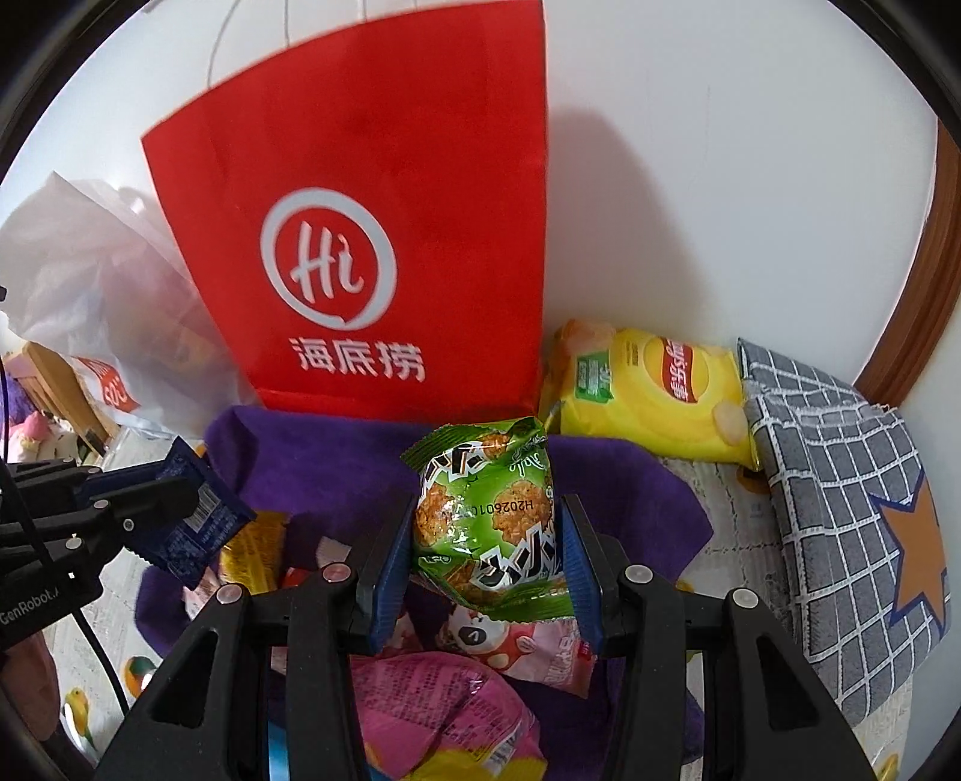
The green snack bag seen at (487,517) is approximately 4.1 cm in width.
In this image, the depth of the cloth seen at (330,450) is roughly 26.4 cm.
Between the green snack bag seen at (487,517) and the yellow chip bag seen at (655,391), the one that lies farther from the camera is the yellow chip bag.
